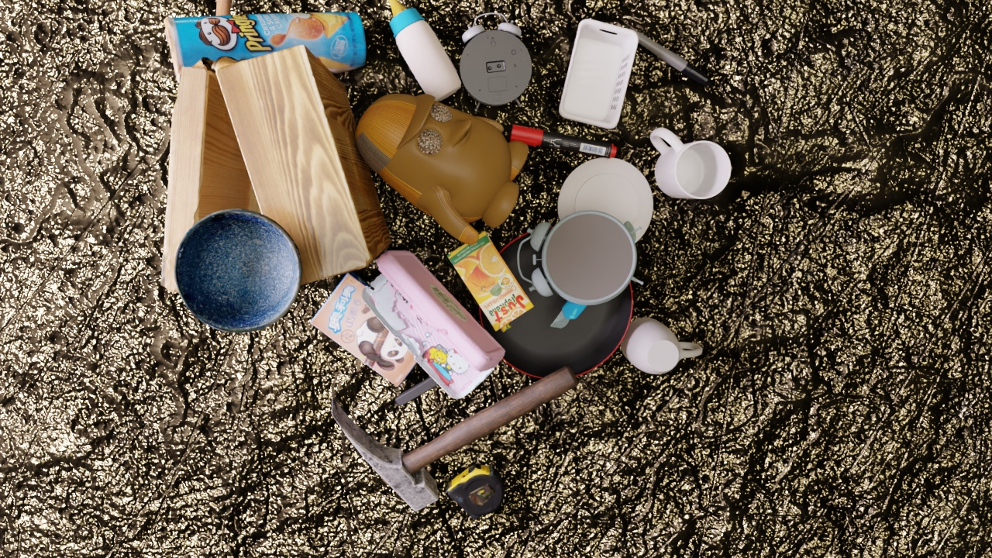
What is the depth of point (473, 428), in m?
0.928
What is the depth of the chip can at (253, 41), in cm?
87.8
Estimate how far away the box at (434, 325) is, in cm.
92.0
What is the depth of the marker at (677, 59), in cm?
96.4
